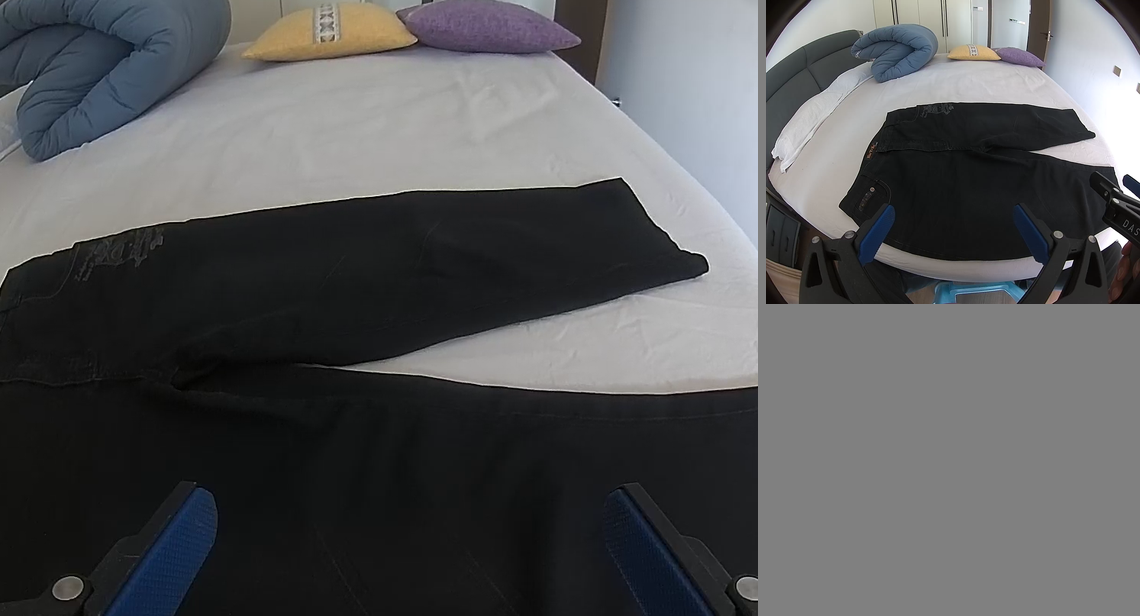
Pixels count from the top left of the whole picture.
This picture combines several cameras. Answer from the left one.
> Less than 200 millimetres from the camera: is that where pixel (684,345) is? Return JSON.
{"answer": false}
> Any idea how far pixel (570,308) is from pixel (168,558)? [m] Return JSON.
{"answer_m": 0.310}
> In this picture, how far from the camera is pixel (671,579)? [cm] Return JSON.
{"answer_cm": 6.8}
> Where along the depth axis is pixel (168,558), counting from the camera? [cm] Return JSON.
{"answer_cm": 8.8}
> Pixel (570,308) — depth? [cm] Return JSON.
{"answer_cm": 32.7}
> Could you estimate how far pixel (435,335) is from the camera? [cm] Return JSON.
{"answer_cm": 30.9}
